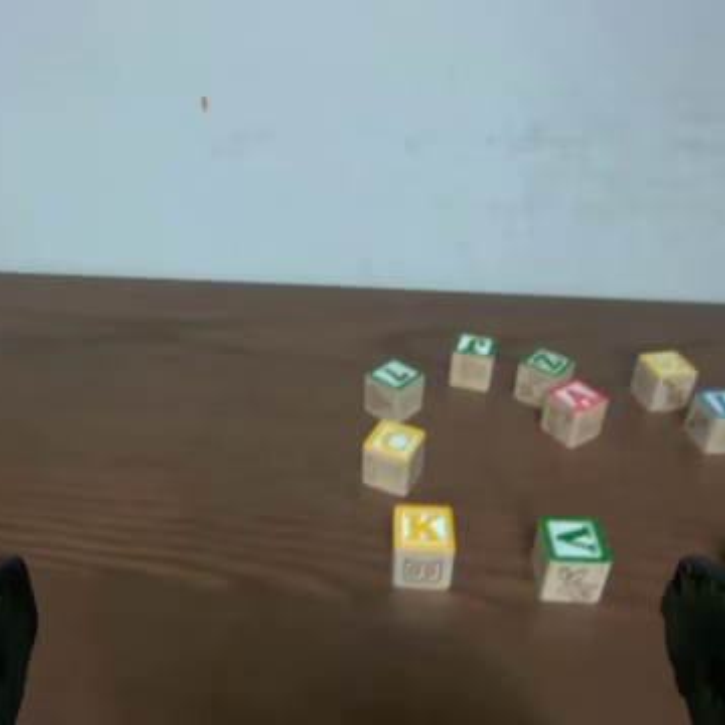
<question>Determine if the yellow-faced cube at pixel (423, 522) is positioned left of the end effector.</question>
<answer>nope</answer>
<question>The yellow-faced cube at pixel (423, 522) is how far from the camera? Use millimeters.</question>
<answer>338mm</answer>
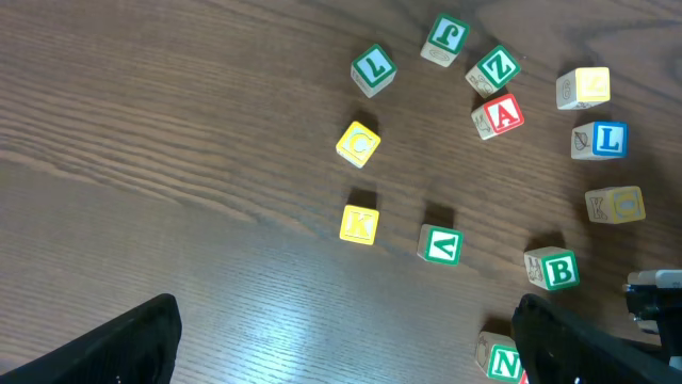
<question>Determine if the yellow-faced cube at pixel (360, 218) is positioned left of the end effector.</question>
<answer>nope</answer>
<question>The yellow-faced cube at pixel (360, 218) is how far from the camera? Use millimeters.</question>
<answer>302mm</answer>
